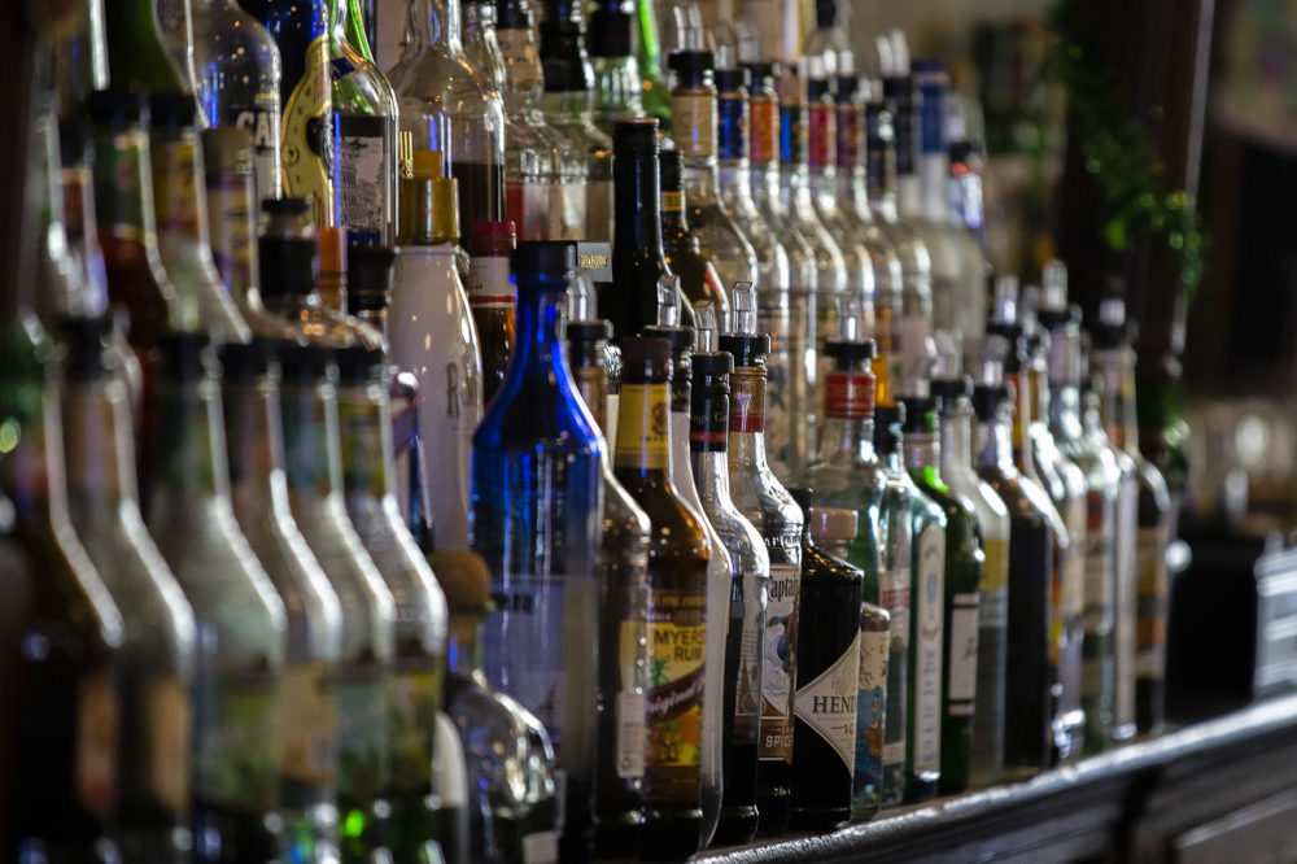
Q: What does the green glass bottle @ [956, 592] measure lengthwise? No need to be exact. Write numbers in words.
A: twenty-nine centimetres
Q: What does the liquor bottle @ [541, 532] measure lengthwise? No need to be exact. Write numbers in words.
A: thirty-four centimetres
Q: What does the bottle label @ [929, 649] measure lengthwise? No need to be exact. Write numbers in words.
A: seventeen centimetres
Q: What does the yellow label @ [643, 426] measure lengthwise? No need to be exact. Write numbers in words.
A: five centimetres
